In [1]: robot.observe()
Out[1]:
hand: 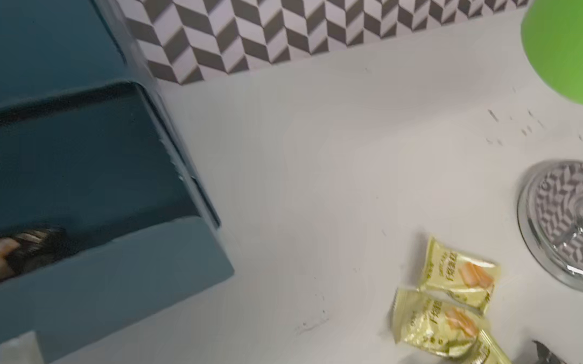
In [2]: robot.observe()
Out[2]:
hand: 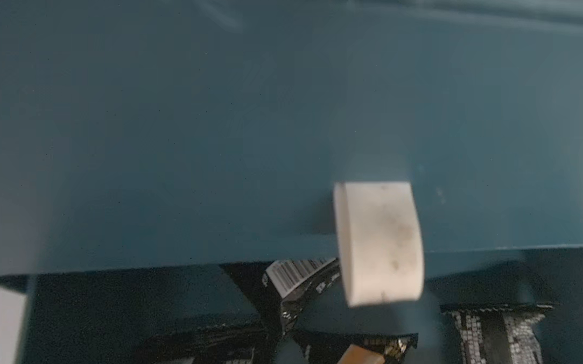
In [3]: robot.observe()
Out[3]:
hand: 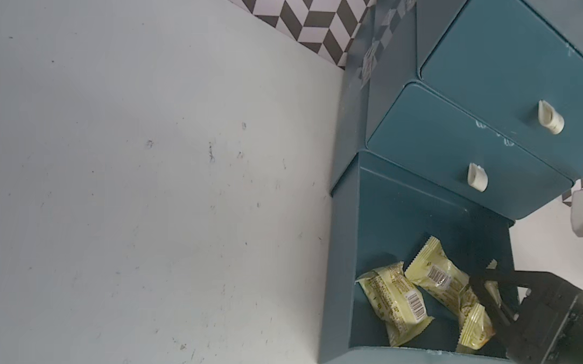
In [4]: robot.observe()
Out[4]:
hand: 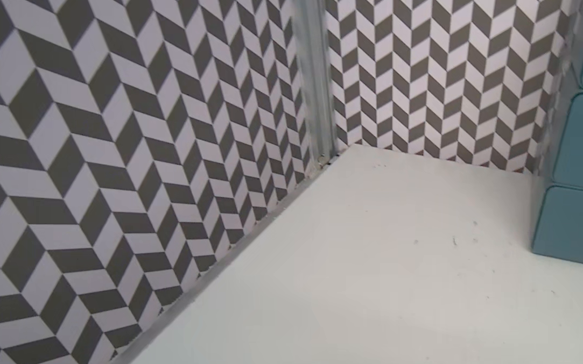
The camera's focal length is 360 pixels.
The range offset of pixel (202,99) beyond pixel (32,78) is 116 millimeters.
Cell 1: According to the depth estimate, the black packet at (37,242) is 327 millimeters from the camera.
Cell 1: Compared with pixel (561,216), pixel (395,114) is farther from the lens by 124 millimeters.
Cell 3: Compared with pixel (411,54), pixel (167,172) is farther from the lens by 82 millimeters.
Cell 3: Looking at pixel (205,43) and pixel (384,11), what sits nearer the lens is pixel (384,11).
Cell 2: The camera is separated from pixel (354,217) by 61 millimeters.
